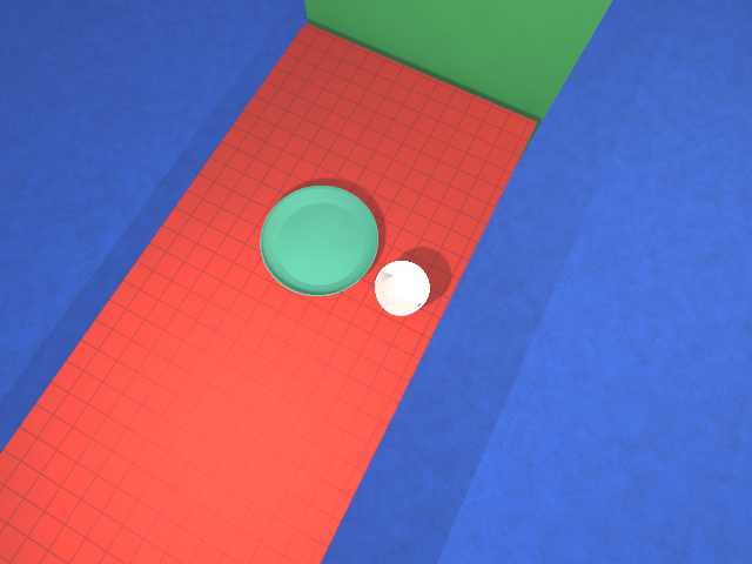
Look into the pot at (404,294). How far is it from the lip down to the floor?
5.6 centimetres
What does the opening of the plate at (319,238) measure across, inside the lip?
23.6 centimetres
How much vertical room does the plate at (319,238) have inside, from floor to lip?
2.4 centimetres
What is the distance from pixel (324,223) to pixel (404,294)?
22.6 centimetres
